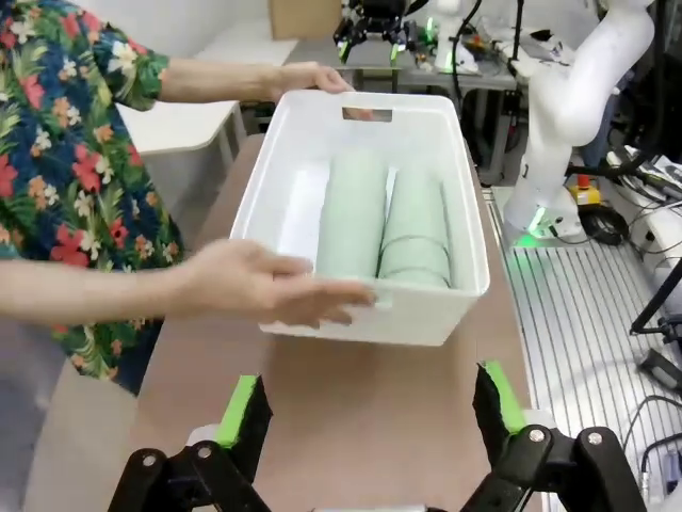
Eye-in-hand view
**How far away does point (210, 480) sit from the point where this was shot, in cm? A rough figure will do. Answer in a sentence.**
Looking through the camera, point (210, 480) is about 8 cm away.

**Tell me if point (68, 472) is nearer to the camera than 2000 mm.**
yes

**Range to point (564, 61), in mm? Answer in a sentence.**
From the viewpoint of this photo, point (564, 61) is 1800 mm away.

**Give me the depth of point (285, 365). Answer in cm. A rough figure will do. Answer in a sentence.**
The range from the camera to point (285, 365) is 57 cm.

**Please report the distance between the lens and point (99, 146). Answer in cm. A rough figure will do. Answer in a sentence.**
Seen from the camera, point (99, 146) lies at a depth of 52 cm.

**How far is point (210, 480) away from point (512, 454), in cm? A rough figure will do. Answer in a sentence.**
The vector from point (210, 480) to point (512, 454) has a length of 8 cm.

